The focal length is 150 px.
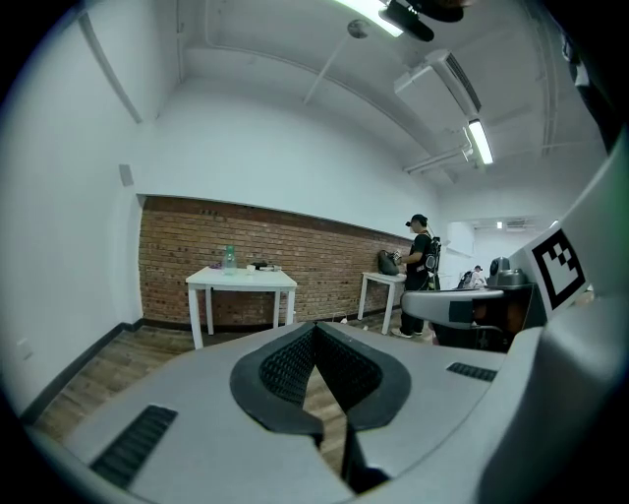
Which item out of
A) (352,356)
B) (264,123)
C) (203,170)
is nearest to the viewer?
(352,356)

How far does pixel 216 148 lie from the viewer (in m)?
1.213

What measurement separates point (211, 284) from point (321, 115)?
2.472 meters

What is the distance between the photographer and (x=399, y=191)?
244.4cm

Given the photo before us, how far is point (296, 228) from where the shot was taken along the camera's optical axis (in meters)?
1.781

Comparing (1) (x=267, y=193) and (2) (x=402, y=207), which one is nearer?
(1) (x=267, y=193)

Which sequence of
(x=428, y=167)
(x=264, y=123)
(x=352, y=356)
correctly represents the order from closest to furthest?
(x=352, y=356)
(x=264, y=123)
(x=428, y=167)

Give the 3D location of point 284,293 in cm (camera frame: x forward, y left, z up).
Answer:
(176.0, 36.1, -51.8)

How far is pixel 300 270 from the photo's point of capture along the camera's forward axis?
182.3 cm

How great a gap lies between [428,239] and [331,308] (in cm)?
158.4

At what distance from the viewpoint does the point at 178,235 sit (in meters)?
1.229

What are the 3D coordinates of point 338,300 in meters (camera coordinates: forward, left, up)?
(2.094, -0.356, -0.719)

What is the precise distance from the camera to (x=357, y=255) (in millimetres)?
2202

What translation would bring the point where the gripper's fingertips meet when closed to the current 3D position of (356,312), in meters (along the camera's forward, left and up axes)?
(2.150, -0.672, -0.935)

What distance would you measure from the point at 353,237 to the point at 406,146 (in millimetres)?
2203

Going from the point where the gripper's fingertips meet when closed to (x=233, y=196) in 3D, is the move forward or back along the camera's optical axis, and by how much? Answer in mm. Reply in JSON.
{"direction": "forward", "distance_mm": 1229}

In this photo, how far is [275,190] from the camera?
59.83 inches

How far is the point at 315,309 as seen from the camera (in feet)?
6.379

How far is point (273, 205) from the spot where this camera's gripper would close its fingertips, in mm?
1576

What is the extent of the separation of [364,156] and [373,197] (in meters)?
0.685

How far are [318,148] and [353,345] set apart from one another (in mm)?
2157

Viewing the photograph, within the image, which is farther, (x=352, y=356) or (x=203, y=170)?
(x=203, y=170)

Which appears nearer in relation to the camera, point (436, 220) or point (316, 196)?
point (316, 196)

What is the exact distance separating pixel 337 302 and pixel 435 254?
1.453m

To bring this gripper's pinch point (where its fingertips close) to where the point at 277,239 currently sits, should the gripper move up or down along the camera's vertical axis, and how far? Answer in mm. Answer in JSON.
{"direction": "up", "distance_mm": 189}

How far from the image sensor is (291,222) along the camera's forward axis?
5.748ft

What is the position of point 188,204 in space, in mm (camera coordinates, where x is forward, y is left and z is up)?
(1256, 1325, 497)
